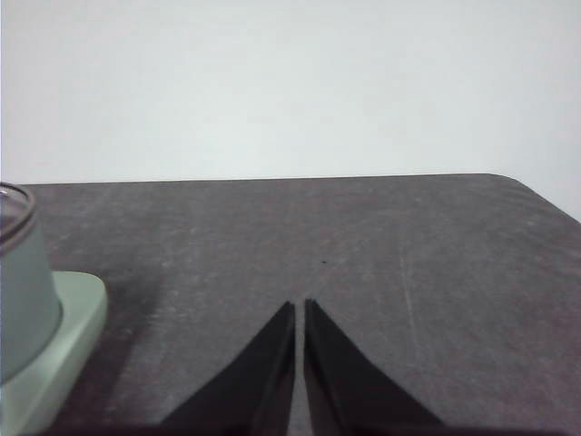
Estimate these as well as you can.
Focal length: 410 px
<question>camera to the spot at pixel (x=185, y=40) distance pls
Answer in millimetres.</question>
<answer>640</answer>
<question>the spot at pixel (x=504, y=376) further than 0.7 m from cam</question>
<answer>no</answer>
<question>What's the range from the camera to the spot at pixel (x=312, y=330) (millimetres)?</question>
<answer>101</answer>
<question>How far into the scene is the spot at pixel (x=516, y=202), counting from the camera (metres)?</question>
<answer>0.652</answer>
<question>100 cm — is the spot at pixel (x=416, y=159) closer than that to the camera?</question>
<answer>yes</answer>
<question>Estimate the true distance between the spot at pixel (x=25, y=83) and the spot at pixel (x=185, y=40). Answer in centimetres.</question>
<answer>26.6</answer>
